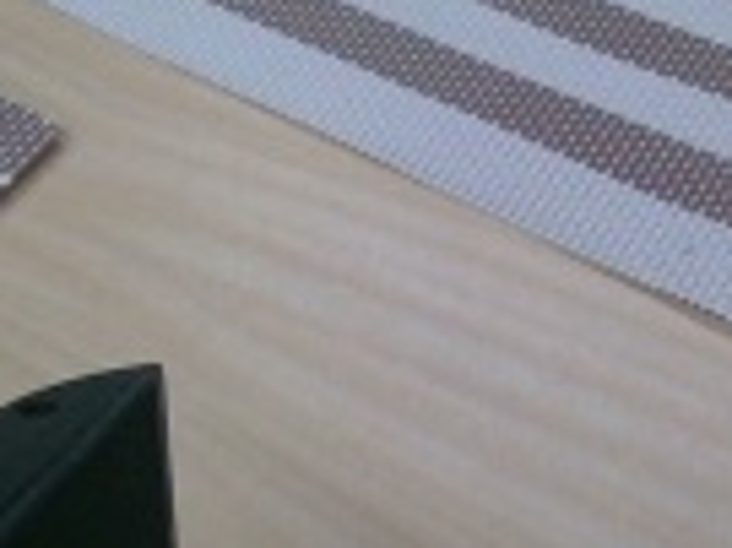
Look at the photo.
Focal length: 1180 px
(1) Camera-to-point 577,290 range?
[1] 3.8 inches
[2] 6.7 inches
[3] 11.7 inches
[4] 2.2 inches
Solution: 2
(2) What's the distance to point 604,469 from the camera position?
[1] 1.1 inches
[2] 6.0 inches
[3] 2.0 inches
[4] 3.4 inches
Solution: 2
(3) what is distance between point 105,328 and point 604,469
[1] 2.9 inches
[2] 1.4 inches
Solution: 1
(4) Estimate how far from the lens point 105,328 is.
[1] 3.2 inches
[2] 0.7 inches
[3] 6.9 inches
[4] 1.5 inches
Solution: 3
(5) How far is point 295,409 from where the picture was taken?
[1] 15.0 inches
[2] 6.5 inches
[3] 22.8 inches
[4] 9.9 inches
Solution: 2
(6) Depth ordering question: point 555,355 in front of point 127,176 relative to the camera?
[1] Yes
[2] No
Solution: 1
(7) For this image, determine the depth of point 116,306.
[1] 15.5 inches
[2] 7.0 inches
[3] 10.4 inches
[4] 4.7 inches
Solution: 2
